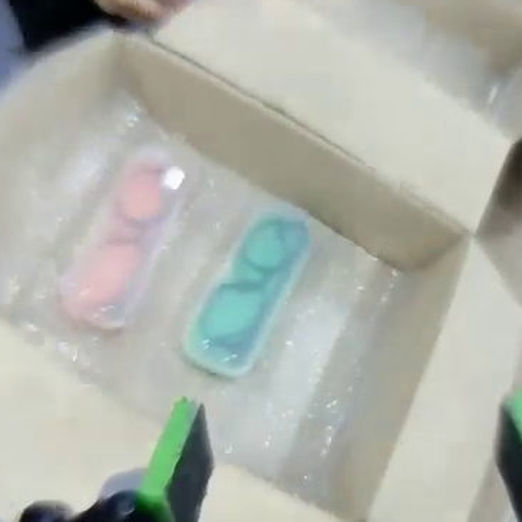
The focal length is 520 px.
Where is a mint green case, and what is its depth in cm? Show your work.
Pixel: (247, 288)
Edge pixels: (207, 370), (288, 219)
Size in the image = sqrt((288 - 207)^2 + (370 - 219)^2) = 171 px
Physical size ≈ 15.5 cm
Distance = focal length * physical size / size in the image = 520 * 15.5 / 171 = 47.1 cm
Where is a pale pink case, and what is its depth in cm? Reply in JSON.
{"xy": [119, 241], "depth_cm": 43.0}
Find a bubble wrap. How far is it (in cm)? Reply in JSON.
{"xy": [304, 346], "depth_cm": 45.5}
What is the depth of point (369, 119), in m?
0.470
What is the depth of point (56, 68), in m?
0.365
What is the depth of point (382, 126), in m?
0.471
